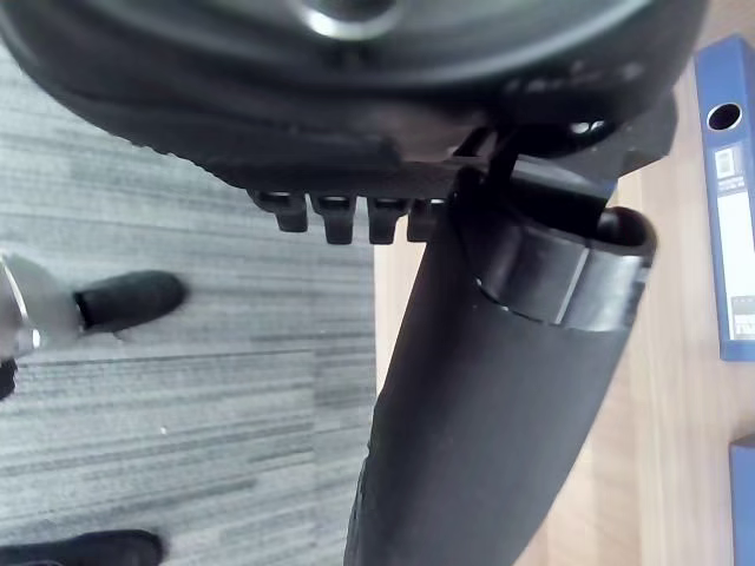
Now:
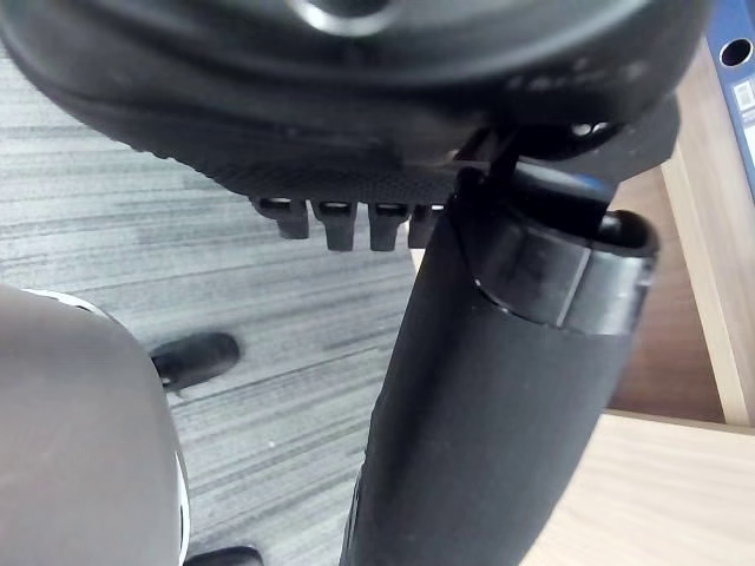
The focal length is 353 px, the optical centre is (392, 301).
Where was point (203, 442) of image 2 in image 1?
[83, 411]
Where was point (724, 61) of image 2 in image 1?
[711, 124]
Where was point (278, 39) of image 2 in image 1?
on the gripper
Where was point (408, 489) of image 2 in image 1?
on the gripper
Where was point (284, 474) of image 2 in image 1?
[170, 467]
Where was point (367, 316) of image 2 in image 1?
[309, 315]
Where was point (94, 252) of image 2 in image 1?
[17, 176]
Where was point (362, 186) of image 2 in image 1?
on the gripper
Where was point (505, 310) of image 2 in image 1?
on the gripper
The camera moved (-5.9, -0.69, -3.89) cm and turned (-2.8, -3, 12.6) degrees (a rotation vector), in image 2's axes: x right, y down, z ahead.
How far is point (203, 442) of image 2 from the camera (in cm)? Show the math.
Match in image 1: (83, 411)
Lens distortion: small
With the camera's turn undone = (83, 411) rotated by (2.8, 3, -12.6) degrees = (146, 447)
Shift in x = 146 - 203 = -57 px
Pixels from centre = 146 - 392 = -246 px
Depth = (focal length * move right - pixels from centre * move ahead) / shift = (353 * (-5.9) - (-246) * (-3.89)) / (-57) = (-2082.7 - 956.94) / (-57) = -3039.64 / (-57) = 53.3 cm
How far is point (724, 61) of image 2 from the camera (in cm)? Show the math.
Match in image 1: (711, 124)
Lens distortion: too large to triangulate
Depth by eye: about 34.9 cm
